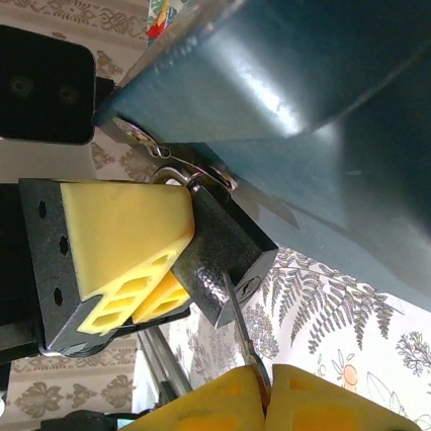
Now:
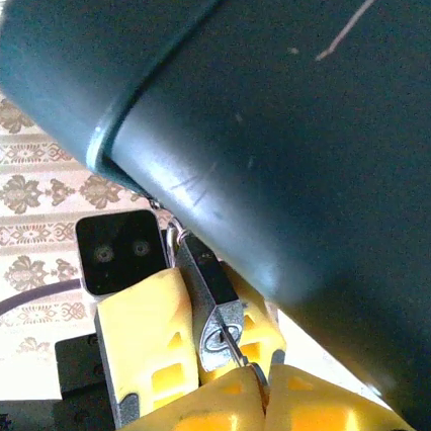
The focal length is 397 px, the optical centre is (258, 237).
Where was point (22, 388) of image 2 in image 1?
out of view
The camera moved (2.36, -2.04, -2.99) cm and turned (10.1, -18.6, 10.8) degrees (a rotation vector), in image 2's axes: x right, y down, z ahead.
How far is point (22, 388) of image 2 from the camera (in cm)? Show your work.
Same point in image 1: out of view, so can't triangulate
Depth ~ 67.7 cm
